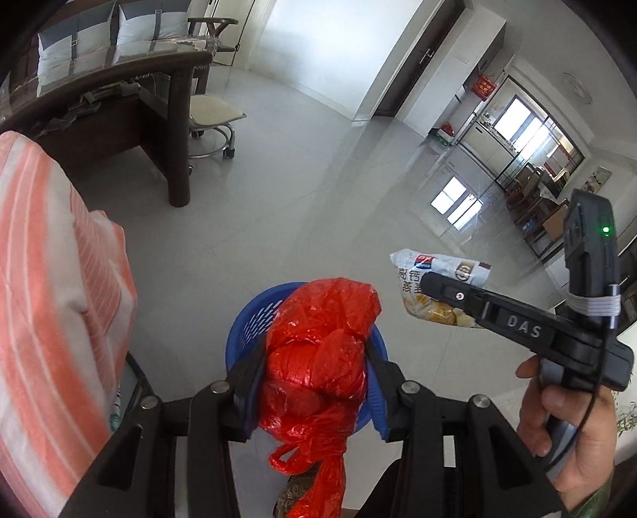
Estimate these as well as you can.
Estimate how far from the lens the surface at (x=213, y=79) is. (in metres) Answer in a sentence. In camera coordinates, the surface at (x=213, y=79) has a depth of 1.448m.
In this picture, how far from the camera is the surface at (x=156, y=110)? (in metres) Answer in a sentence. The distance from the camera to the surface at (x=156, y=110) is 0.463m.
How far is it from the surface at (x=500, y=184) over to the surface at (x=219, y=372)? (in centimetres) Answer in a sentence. The surface at (x=500, y=184) and the surface at (x=219, y=372) sit about 495.3cm from each other.
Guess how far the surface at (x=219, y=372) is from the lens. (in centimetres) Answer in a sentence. The surface at (x=219, y=372) appears at a camera distance of 48.7cm.
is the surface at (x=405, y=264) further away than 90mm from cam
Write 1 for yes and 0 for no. 1
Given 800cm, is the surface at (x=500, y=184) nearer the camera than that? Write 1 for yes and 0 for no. 1
